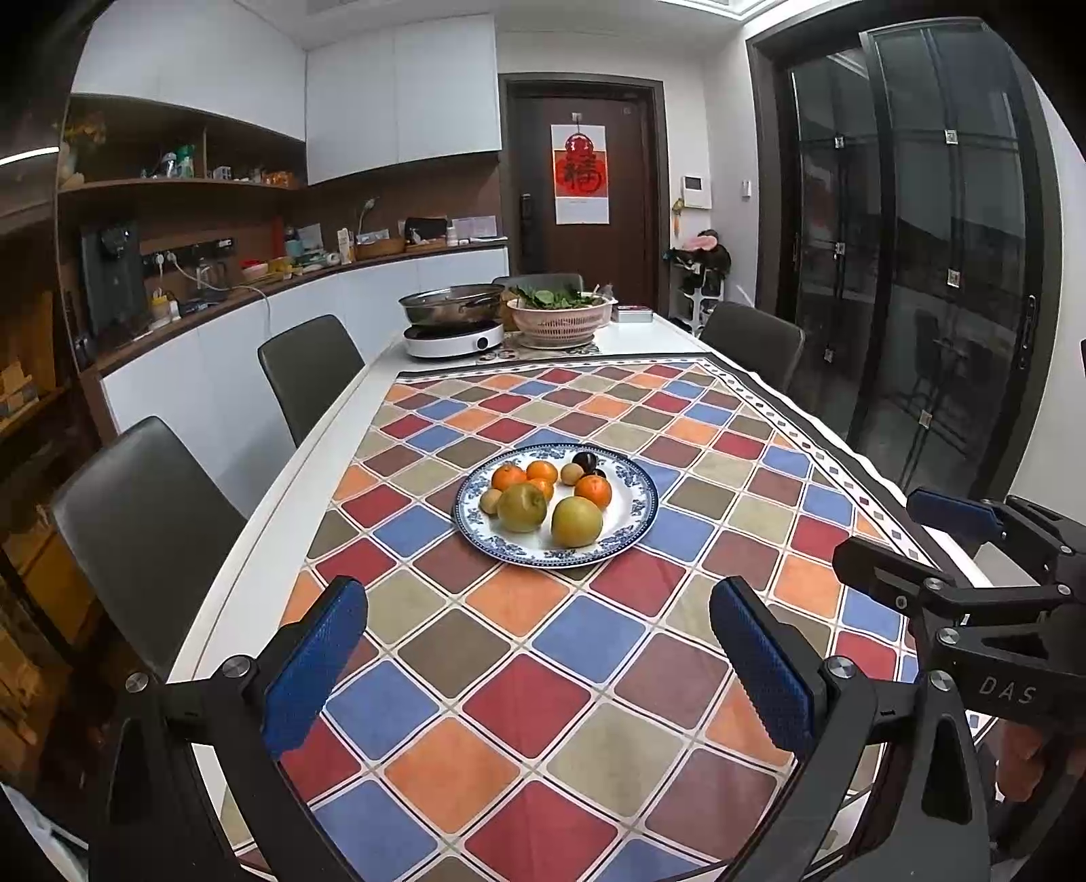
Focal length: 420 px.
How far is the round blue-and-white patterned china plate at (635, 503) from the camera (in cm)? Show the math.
Real size ≈ 21.9 cm
Opposite edges: (453, 506), (658, 506)
Apparent size = 658 - 453 = 205 px
Depth = focal length × real size / apparent size = 420 × 21.9 / 205 = 44.9 cm
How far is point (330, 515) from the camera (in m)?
0.458
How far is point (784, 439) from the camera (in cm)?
55.9
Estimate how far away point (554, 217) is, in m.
2.219
